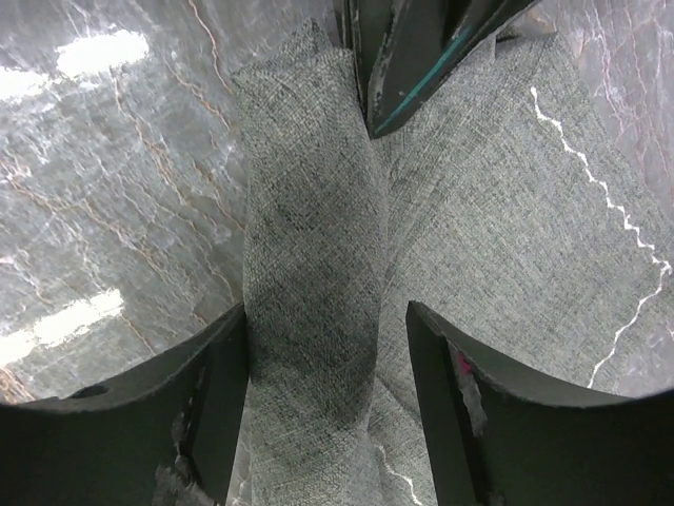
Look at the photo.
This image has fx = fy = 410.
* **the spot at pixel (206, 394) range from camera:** 9.3cm
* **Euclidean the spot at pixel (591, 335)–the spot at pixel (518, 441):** 20.6cm
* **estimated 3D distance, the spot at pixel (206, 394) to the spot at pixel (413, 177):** 11.4cm
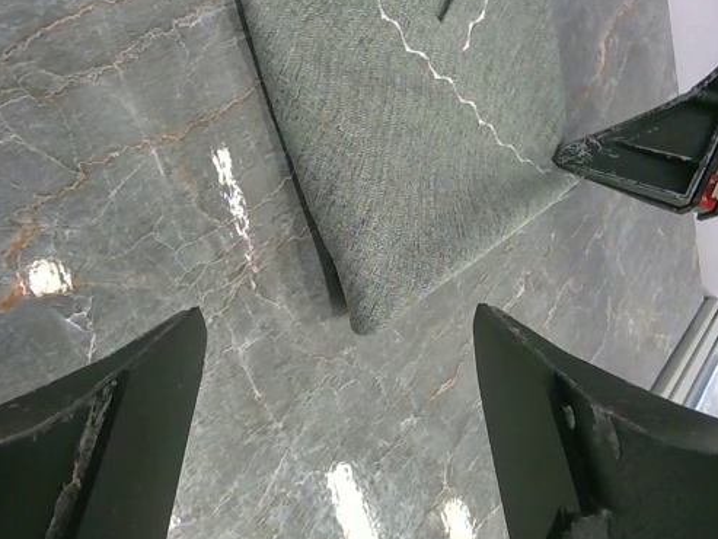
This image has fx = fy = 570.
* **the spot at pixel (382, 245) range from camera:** 24.1cm
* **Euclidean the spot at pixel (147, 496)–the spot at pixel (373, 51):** 20.6cm
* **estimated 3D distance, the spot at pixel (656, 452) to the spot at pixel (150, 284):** 16.0cm
